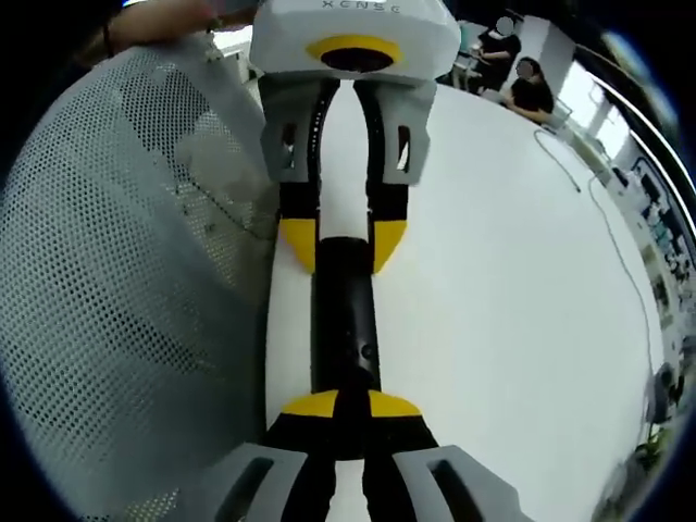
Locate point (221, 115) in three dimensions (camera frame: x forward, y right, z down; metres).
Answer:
(0.140, -0.112, -0.147)

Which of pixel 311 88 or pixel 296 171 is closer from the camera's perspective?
pixel 311 88

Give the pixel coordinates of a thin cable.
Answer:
(618, 251)

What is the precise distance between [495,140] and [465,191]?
0.810 ft

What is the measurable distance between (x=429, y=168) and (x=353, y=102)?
0.726 ft

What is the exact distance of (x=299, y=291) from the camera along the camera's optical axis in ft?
0.524

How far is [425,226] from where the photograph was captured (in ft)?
0.637

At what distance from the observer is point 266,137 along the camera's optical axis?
0.097 m

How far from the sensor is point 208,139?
0.445 feet

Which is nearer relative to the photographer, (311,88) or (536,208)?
(311,88)

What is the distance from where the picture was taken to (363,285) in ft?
0.491

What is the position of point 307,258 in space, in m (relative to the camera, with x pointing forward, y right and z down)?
(0.147, -0.027, -0.015)

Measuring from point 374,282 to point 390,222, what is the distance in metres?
0.051

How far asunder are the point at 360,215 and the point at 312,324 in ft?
0.337

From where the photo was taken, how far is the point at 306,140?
0.100 meters

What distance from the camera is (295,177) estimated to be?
11.2cm

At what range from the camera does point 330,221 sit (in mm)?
189

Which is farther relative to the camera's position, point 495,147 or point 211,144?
point 495,147
